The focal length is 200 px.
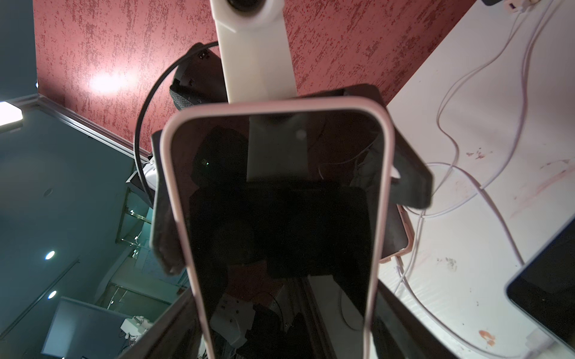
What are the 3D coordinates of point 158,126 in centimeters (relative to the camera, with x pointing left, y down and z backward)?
(43.2, -15.7, -69.8)

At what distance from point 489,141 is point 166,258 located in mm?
398

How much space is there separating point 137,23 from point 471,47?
2.590 ft

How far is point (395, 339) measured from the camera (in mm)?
68

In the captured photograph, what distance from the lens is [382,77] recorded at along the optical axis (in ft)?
1.902

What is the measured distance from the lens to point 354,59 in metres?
0.561

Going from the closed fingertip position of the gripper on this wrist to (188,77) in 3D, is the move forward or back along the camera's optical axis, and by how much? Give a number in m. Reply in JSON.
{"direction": "forward", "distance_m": 0.086}

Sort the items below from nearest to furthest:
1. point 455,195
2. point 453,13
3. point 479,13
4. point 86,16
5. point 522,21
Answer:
1. point 455,195
2. point 522,21
3. point 479,13
4. point 453,13
5. point 86,16

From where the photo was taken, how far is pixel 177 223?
71 mm

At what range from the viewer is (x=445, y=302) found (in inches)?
9.57

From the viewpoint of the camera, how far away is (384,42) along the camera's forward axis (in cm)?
53.7

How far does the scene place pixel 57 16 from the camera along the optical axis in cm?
54.8

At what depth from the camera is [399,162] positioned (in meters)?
0.085

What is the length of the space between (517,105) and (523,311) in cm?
24.3

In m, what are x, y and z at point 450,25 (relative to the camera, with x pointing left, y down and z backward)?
(-0.425, -0.356, -0.512)

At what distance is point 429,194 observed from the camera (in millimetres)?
77

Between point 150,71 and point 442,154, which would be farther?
point 150,71

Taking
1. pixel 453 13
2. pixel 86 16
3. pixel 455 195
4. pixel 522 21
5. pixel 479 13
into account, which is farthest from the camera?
pixel 86 16

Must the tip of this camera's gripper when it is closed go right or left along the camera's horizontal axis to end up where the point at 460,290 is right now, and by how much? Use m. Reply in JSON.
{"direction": "right", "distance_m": 0.206}

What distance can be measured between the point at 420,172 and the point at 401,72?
0.629 m

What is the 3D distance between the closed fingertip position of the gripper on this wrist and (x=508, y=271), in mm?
263

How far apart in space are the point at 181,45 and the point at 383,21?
1.794 ft

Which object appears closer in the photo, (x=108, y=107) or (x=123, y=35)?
(x=123, y=35)

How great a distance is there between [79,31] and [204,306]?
0.839 m

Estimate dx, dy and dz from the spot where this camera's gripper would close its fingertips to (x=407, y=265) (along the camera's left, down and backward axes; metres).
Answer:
(-0.187, 0.076, -0.209)

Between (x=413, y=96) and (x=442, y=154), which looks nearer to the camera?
(x=442, y=154)

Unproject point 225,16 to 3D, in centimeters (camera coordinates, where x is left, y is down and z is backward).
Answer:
(2.9, -7.4, -10.1)
